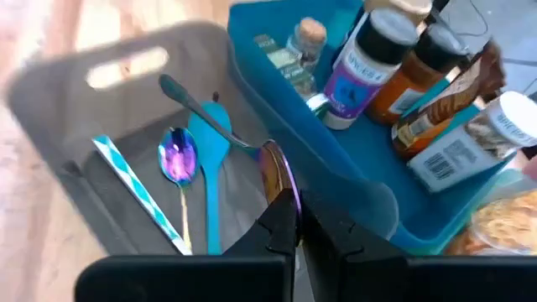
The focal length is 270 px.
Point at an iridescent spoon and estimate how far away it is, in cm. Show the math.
Pixel: (178, 150)
Endpoints: (174, 129), (187, 245)
Apparent span = √((187 − 174)² + (245 − 129)²) = 117 px
Physical span ≈ 9.2 cm
Depth = focal length × physical span ÷ apparent span = 270 × 9.2 ÷ 117 = 21.2 cm
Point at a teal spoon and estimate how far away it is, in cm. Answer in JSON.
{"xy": [213, 145], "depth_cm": 23.7}
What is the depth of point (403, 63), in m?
0.263
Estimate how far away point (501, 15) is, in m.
3.074
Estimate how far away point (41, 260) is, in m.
0.165
